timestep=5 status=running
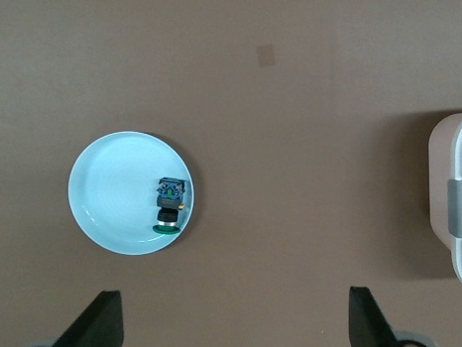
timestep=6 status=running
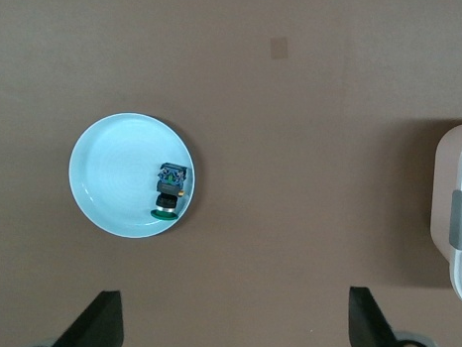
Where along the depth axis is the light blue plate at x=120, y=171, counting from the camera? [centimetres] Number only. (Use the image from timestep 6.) 57.2
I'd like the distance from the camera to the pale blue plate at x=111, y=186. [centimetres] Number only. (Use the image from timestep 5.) 57.6
